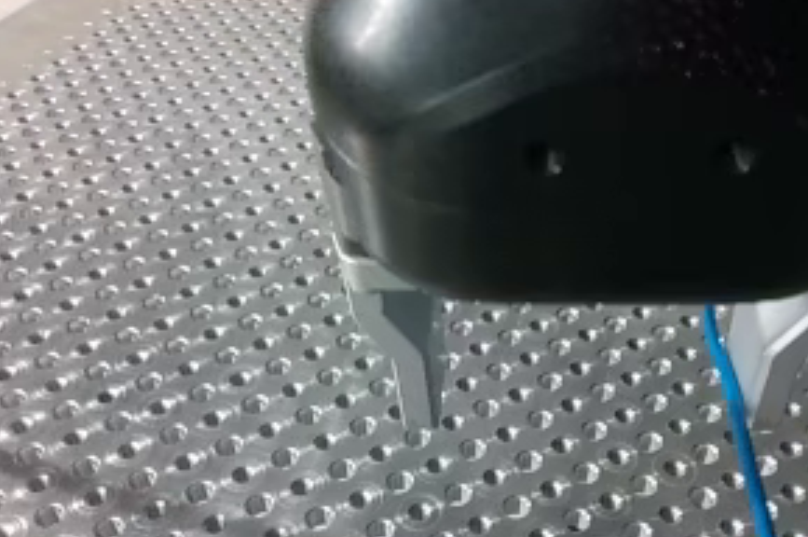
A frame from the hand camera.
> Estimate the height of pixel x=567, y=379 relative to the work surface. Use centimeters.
0.0 centimeters
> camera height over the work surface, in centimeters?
23.1 centimeters
